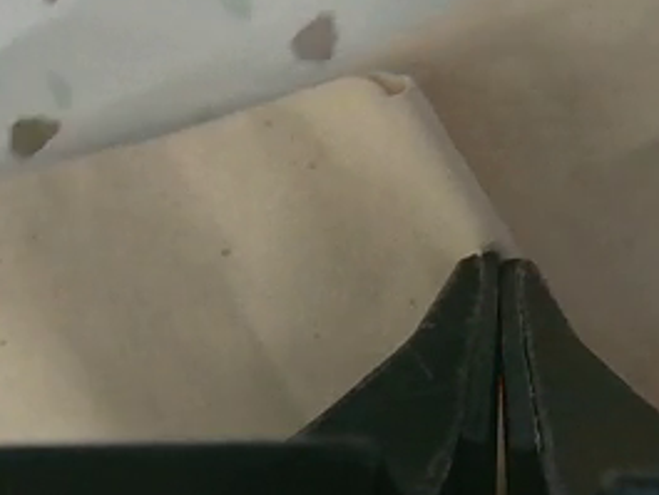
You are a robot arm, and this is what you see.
Q: From the camera, how far is the spot at (622, 36)?
A: 0.15 metres
Q: Am I right that the spot at (135, 312) is closer to the camera than the spot at (498, 157), or not? Reply YES or NO.
A: NO
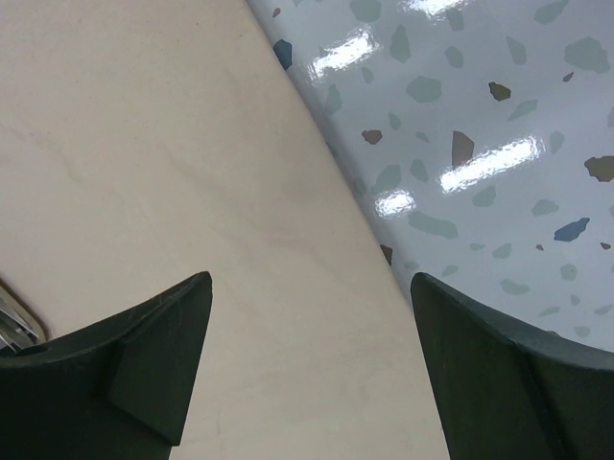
Q: From the camera, how far is the spot at (596, 218)?
A: 0.21 metres
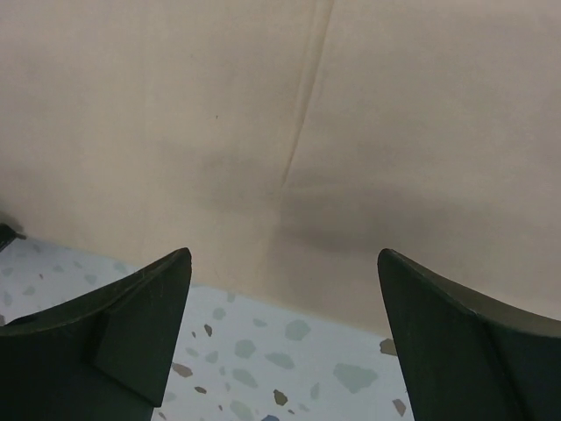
Q: From the camera, how far is the spot at (450, 67)?
A: 0.16 metres
